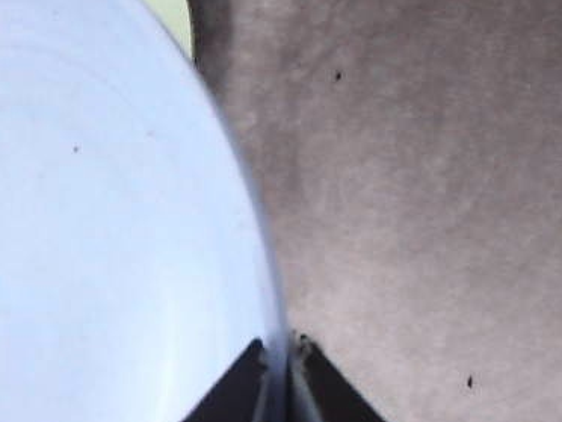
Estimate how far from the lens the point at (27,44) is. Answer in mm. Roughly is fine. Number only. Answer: 172
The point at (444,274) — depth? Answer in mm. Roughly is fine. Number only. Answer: 333
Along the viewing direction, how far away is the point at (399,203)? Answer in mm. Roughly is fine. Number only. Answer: 342
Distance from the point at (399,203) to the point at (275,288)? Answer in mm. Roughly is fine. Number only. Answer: 219
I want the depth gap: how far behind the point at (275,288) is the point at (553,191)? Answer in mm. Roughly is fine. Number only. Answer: 178
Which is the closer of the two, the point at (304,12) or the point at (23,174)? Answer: point at (23,174)
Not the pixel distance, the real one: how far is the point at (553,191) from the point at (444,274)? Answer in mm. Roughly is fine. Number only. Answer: 64
